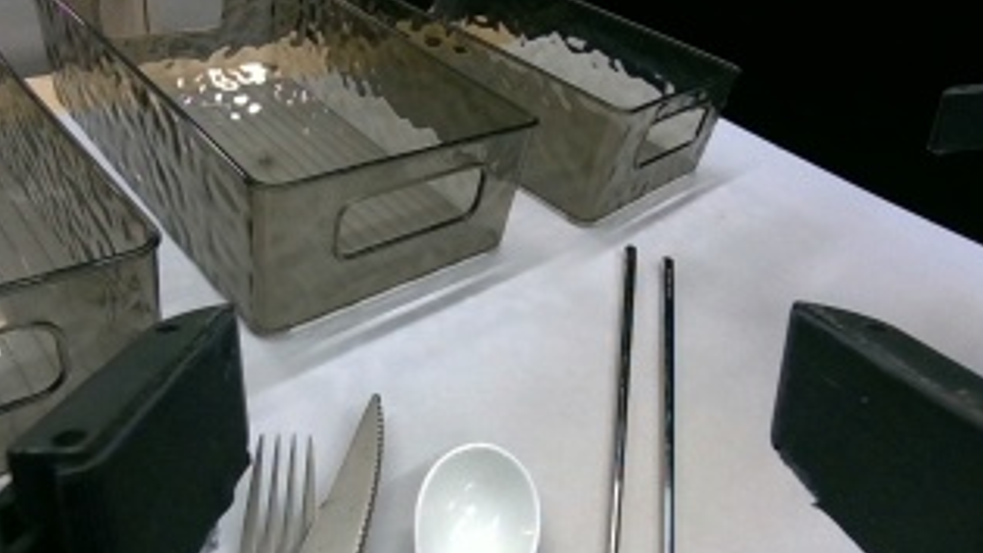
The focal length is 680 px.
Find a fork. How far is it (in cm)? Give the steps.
Position in the image: (276, 520)
Opposite edges: (241, 537), (299, 546)
Apparent size = √((299 - 241)² + (546 - 537)²) = 59 px
Physical size ≈ 1.9 cm
Distance from the camera = focal length · physical size / apparent size = 680 · 1.9 / 59 = 21.9 cm
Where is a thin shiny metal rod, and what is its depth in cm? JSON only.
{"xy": [631, 251], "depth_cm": 38.7}
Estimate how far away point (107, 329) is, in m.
0.212
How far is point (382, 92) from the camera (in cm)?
41.5
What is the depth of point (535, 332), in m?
0.326
